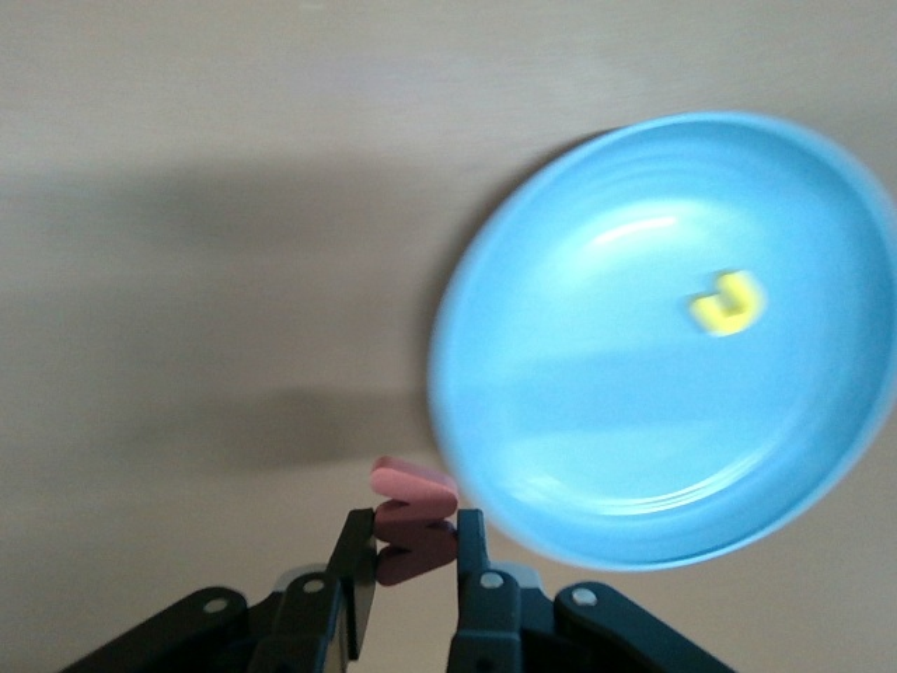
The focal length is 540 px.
- A robot reported the yellow letter at column 725, row 303 as the more distant object compared with the red letter at column 415, row 491. Was that report accurate?
- yes
- A lid slides in horizontally and hides the red letter at column 415, row 491 only after hiding the yellow letter at column 725, row 303. From which side of the image does it enter: right or left?
- right
- If a text caption were centered exactly between the yellow letter at column 725, row 303 and the red letter at column 415, row 491, on which side of the caption would the yellow letter at column 725, row 303 be: right or left?
- right
- With focus locked on the yellow letter at column 725, row 303, does the red letter at column 415, row 491 sit behind the focus or in front of the focus?
- in front of the focus
